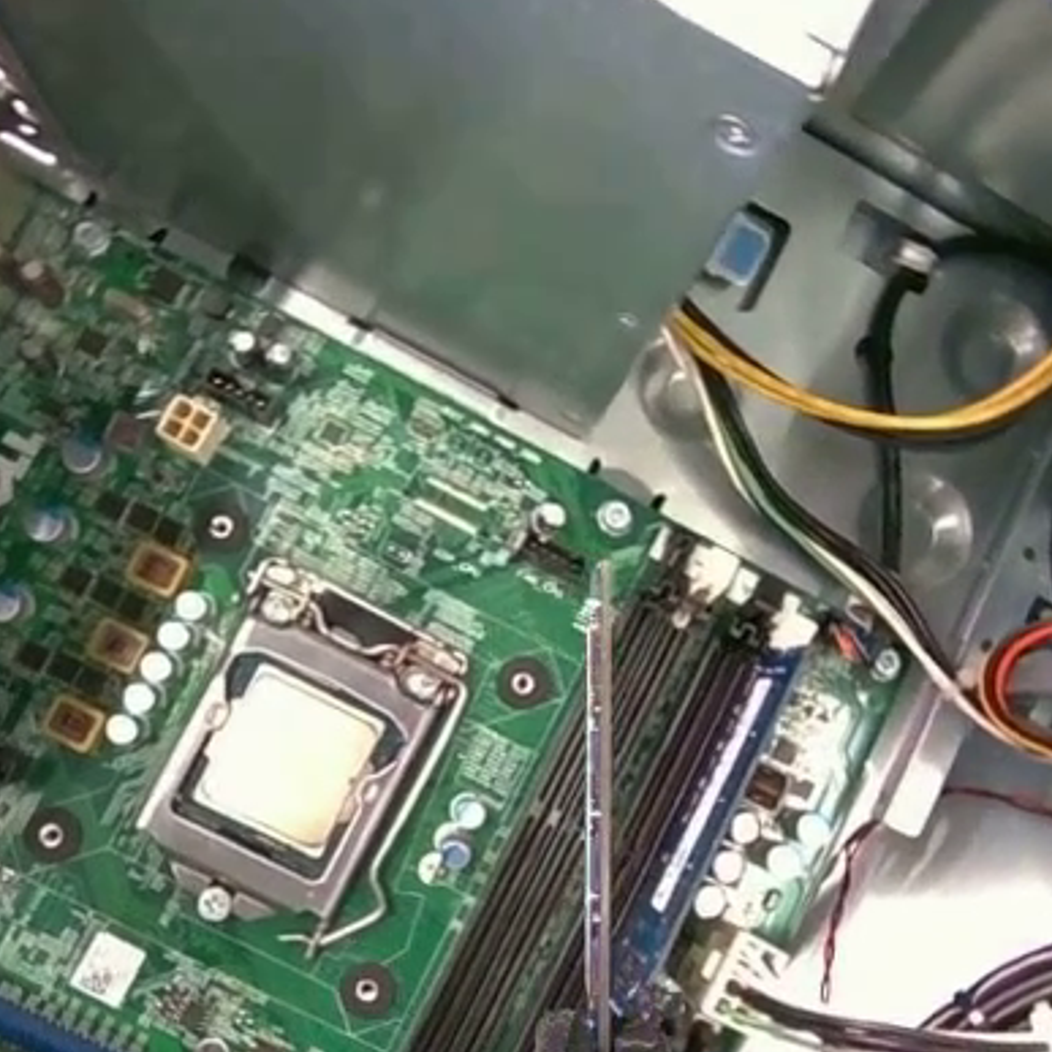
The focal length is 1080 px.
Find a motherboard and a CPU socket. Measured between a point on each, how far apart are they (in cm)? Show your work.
Motherboard: pixel (126, 738), depth ≈ 22.6 cm
CPU socket: pixel (313, 738), depth ≈ 23.2 cm
Offset in the image plane ≈ 3.8 cm
Depth offset = 23.2 − 22.6 = 0.6 cm
Total distance = √(offset in the image plane² + depth offset²) = √(3.8² + 0.6²) = 3.8 cm
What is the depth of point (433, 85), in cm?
14.3
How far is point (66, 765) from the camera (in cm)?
23.2
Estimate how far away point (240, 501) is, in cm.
24.0
